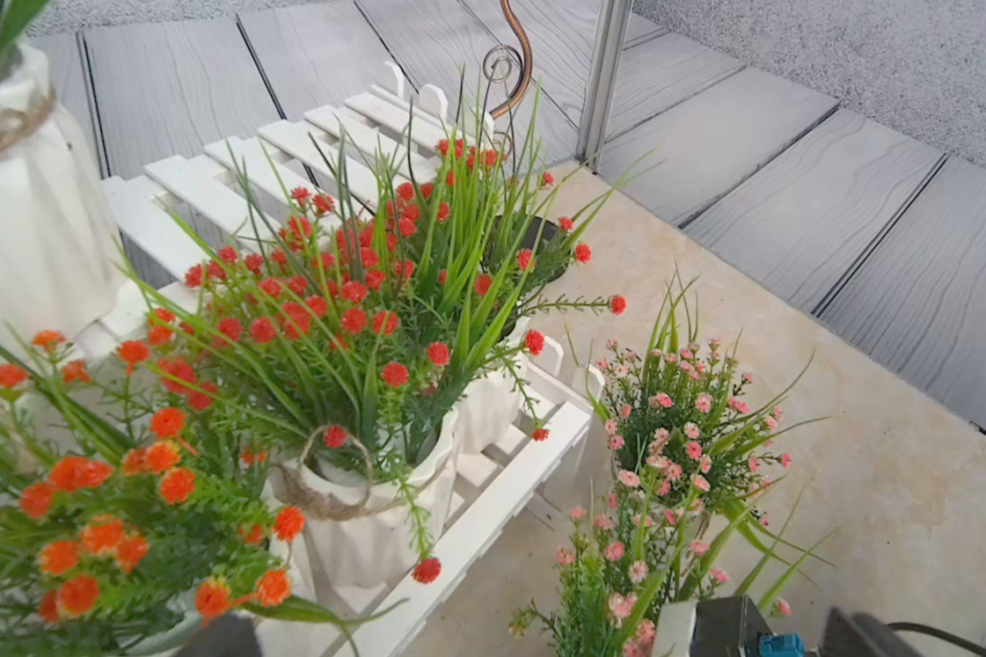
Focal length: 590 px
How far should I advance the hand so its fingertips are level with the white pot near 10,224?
10.7 centimeters
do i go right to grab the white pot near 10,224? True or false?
false
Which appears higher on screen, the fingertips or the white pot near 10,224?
the white pot near 10,224
